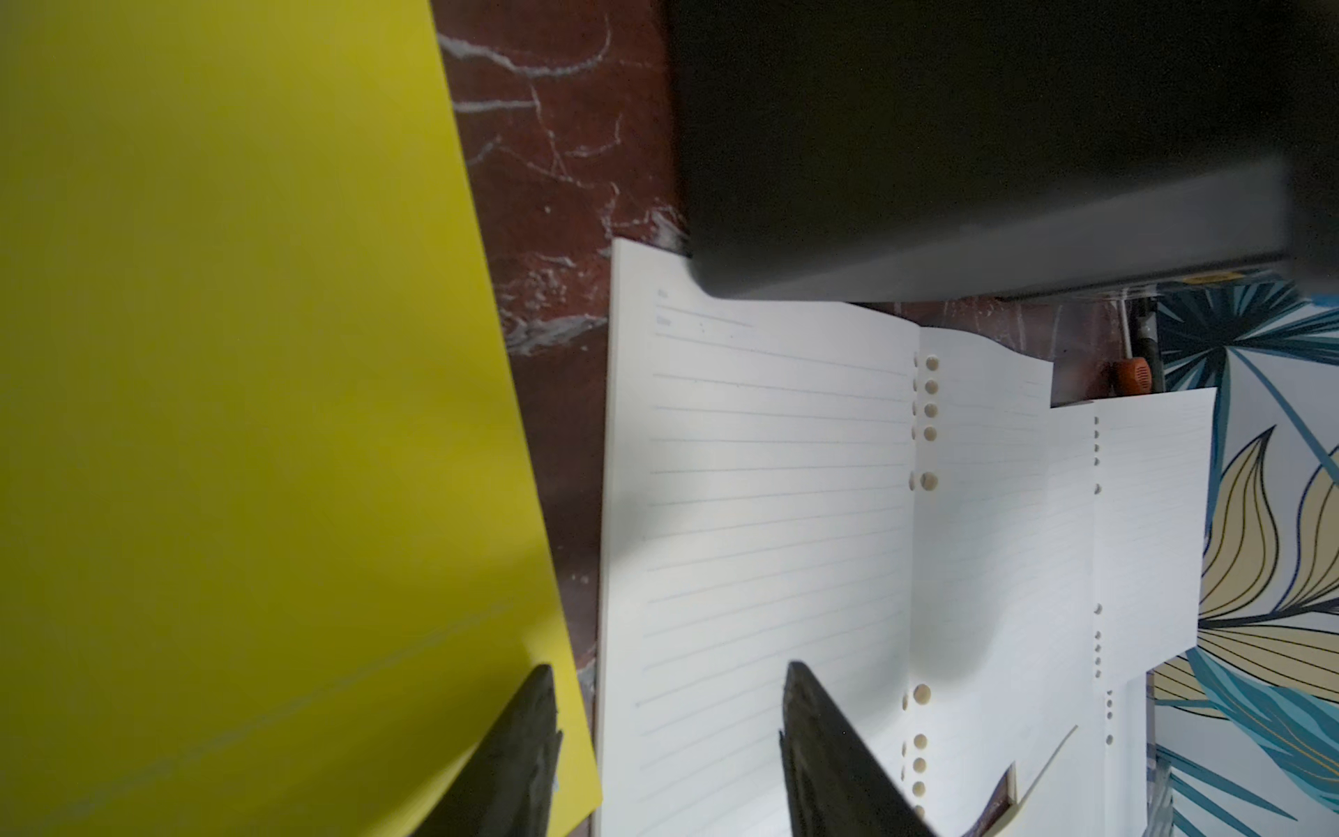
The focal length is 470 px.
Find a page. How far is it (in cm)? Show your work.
Pixel: (1151, 431)
Opposite edges: (1153, 667), (1154, 395)
Span in pixels = sqrt((1154 - 1153)^2 + (667 - 395)^2) = 272 px
Real span: about 21.3 cm
Distance = focal length * real span / span in pixels = 470 * 21.3 / 272 = 36.8 cm
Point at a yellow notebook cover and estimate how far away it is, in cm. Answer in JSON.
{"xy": [281, 614], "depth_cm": 7.9}
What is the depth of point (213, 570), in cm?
7.5
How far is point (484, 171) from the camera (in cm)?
10.1
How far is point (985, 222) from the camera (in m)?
0.07
